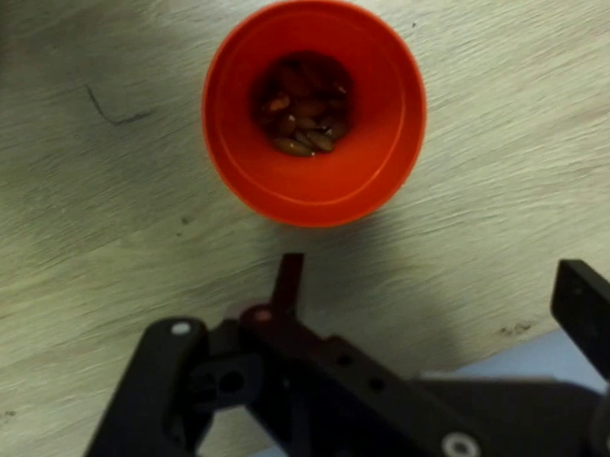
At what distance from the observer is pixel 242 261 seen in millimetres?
325

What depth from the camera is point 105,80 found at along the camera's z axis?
287 mm

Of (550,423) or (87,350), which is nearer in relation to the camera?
(550,423)

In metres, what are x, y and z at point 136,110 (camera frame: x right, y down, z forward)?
(-0.102, -0.072, 0.293)

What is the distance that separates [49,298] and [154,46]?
18.3 cm

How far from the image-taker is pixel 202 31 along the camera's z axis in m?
0.281

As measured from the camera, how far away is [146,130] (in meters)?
0.297

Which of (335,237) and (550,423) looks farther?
(335,237)

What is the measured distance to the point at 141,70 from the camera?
11.27 inches

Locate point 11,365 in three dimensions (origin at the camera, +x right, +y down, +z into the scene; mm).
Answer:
(-206, 97, 342)

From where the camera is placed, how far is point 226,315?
0.332 m

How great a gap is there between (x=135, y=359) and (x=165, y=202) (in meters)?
0.221

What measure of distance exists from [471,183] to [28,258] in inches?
11.83

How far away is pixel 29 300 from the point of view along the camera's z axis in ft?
1.073

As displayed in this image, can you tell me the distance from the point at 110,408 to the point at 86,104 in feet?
0.817

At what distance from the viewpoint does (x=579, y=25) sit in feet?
0.946

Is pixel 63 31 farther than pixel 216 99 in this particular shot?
Yes
